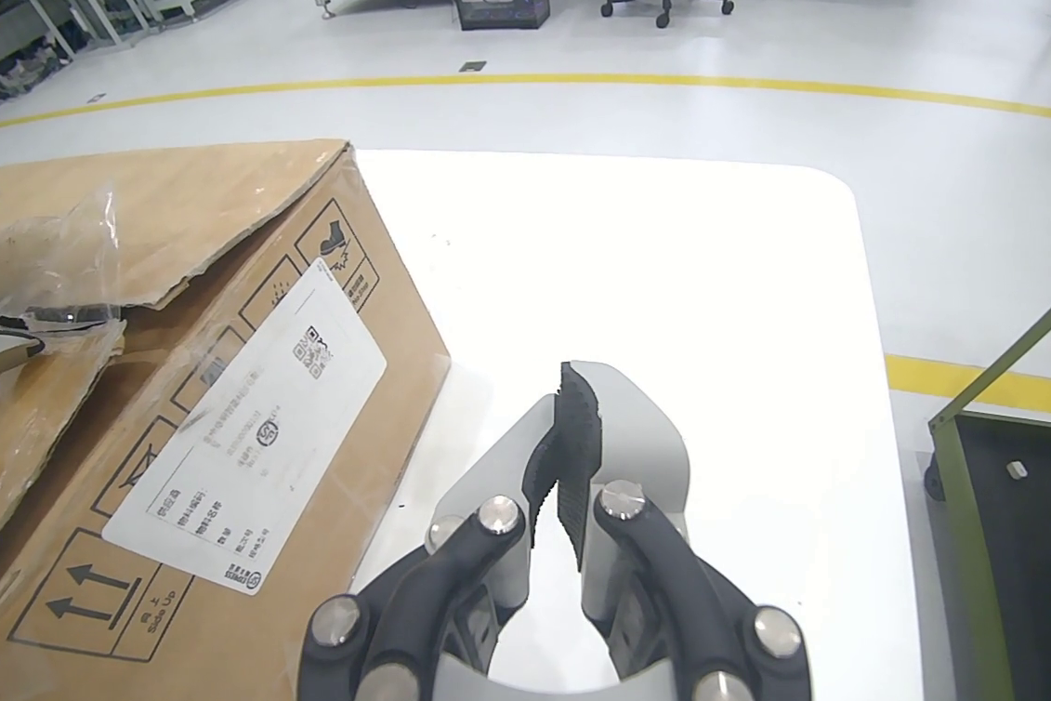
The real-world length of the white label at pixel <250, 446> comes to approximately 13.0 centimeters.
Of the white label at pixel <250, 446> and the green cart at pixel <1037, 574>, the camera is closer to the white label.
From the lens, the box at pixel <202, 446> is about 15.3 centimeters away.
